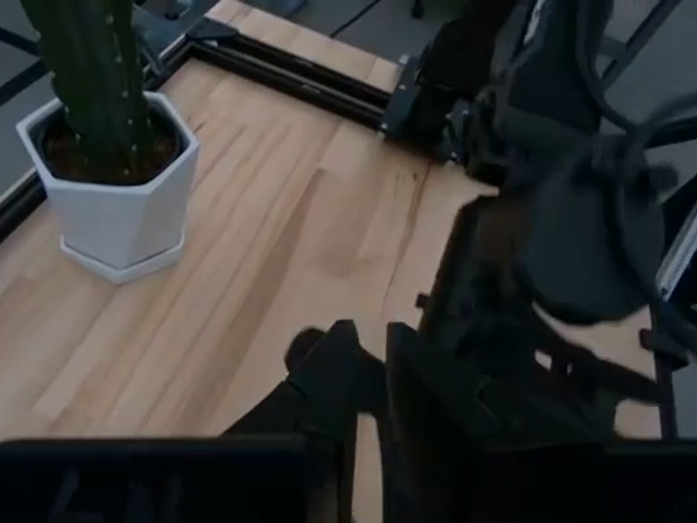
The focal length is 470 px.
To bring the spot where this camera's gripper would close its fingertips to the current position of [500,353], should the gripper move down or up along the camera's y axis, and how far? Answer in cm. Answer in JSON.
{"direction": "down", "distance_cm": 2.8}

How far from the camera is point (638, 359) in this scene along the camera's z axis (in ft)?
1.92

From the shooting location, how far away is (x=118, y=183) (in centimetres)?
39.1

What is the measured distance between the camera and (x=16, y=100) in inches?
67.96

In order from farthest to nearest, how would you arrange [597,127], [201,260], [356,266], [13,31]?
[13,31]
[356,266]
[201,260]
[597,127]

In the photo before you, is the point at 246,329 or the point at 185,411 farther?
the point at 246,329

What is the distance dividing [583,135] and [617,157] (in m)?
0.08

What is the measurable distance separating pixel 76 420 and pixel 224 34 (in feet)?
1.97

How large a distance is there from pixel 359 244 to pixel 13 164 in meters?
1.56

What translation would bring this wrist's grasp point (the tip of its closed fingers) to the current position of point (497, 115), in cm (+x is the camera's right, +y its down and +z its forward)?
(7.8, -10.2, 15.9)

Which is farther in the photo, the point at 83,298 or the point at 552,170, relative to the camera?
the point at 83,298

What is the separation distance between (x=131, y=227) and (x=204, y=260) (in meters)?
0.12

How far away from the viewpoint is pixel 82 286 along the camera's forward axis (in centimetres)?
45.3

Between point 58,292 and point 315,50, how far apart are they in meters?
0.56

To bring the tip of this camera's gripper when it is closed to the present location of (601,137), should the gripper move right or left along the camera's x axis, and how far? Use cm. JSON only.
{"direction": "right", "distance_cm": 10.3}

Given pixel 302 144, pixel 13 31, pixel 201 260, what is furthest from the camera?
pixel 13 31

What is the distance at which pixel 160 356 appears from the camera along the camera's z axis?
43.5 cm

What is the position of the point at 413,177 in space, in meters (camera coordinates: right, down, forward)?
(0.091, -0.118, 0.672)

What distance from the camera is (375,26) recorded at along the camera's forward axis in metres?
2.50

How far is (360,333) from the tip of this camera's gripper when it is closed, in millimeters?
400

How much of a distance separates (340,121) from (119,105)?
0.40 m

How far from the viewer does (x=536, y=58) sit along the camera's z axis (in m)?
0.27

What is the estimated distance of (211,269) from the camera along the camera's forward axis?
502 mm

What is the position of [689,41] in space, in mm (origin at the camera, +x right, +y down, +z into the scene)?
(2283, -1477, 3248)

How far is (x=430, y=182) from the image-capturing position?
2.213 ft

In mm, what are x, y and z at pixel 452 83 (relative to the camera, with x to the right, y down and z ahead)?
(134, -230, 615)

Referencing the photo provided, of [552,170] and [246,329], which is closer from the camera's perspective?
[552,170]
